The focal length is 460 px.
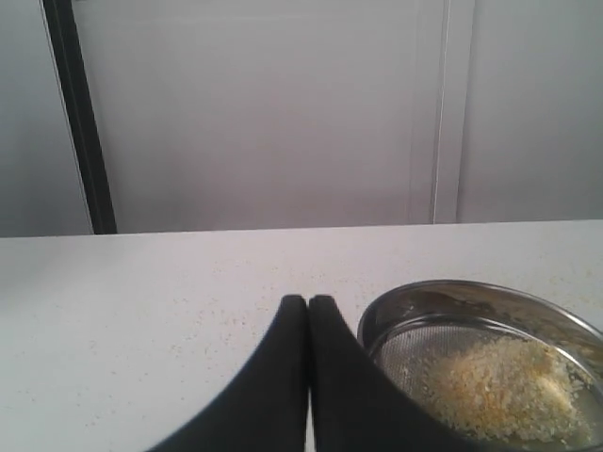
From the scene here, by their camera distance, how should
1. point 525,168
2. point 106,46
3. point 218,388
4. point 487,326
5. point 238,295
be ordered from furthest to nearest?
point 525,168
point 106,46
point 238,295
point 487,326
point 218,388

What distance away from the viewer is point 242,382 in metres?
0.077

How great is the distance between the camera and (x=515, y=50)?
93.7 cm

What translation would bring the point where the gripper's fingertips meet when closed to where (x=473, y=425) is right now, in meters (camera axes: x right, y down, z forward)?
(0.125, 0.130, 0.224)

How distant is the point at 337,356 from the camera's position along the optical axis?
85 mm

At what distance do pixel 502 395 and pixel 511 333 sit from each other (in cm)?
10.6

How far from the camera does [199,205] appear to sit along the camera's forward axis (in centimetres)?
105.3

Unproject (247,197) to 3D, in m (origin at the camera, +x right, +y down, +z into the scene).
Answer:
(-0.119, -0.018, 1.043)

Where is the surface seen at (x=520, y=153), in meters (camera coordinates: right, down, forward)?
(0.474, -0.110, 1.005)

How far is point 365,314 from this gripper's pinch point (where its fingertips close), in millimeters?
306

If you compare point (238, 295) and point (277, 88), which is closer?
point (238, 295)

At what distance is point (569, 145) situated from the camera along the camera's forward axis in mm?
997

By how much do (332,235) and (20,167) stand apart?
67.2cm

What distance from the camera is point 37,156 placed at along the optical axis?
0.947 metres

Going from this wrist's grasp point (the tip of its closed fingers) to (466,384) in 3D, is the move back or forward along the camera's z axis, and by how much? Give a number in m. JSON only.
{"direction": "forward", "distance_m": 0.254}

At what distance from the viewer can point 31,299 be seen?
0.575 meters

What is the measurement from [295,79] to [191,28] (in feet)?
0.751

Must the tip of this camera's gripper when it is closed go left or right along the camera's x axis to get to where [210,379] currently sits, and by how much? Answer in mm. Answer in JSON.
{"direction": "left", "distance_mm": 84}

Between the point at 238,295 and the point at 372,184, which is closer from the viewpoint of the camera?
the point at 238,295

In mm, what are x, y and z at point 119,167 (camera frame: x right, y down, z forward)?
(-399, -84, 1029)

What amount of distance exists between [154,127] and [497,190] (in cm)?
76.3

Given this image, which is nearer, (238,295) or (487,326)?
(487,326)

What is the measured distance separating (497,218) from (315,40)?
568 mm

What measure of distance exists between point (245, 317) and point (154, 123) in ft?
2.021

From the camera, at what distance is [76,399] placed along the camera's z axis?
410 mm

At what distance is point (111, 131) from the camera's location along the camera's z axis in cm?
100.3

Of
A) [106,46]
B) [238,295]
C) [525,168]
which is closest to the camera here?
[238,295]
